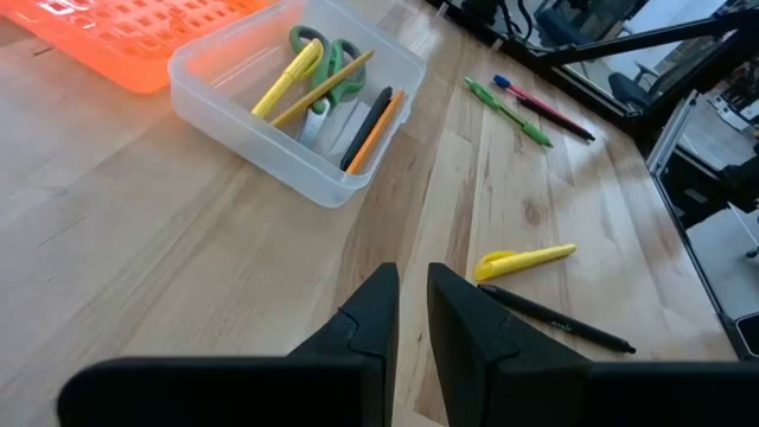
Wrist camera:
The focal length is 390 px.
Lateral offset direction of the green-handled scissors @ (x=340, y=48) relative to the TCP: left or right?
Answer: left
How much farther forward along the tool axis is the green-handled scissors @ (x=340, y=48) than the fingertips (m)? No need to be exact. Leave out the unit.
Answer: 0.30
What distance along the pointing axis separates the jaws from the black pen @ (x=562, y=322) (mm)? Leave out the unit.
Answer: 143
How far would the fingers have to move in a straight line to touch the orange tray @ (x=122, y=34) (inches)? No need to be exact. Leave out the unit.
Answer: 11
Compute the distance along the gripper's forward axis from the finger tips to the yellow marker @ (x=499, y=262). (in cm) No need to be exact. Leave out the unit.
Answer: 16
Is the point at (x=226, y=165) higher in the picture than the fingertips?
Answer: yes
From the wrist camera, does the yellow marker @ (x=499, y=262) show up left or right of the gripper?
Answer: right
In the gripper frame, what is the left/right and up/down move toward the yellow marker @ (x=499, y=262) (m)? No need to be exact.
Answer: 0.08 right, 0.07 down
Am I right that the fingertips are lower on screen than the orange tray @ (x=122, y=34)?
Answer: yes
